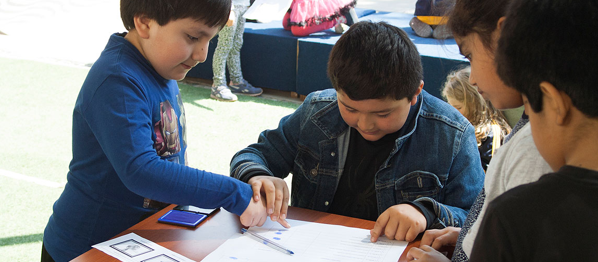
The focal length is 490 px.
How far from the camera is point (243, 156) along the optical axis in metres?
1.30

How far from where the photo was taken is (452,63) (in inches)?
135

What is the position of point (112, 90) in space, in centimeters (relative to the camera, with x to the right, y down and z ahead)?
(-40, -9, 106)

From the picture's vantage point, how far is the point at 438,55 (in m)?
3.51

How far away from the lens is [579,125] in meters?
0.60

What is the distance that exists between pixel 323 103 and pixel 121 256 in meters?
0.67

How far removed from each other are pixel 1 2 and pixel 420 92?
6.57 m

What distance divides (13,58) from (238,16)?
2.58m

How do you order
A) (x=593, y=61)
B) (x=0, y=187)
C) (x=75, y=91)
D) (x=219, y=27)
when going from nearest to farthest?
(x=593, y=61), (x=219, y=27), (x=0, y=187), (x=75, y=91)

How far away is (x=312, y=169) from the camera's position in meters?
1.33

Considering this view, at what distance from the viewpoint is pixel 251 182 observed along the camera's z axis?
117 cm

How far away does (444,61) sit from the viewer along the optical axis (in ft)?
11.4

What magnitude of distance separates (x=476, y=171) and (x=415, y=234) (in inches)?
12.1

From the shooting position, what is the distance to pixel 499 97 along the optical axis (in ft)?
3.04

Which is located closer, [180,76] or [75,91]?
[180,76]

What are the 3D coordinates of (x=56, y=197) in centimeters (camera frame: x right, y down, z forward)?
(-123, 34, 250)

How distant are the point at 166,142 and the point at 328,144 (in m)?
0.42

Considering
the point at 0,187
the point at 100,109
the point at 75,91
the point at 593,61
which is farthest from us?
the point at 75,91

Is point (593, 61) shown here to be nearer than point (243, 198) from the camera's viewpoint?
Yes

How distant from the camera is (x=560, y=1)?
22.2 inches

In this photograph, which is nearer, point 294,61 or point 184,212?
point 184,212

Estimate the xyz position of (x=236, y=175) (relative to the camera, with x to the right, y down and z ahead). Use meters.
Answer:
(-0.16, 0.11, 1.24)

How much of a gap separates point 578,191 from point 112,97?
88 centimetres
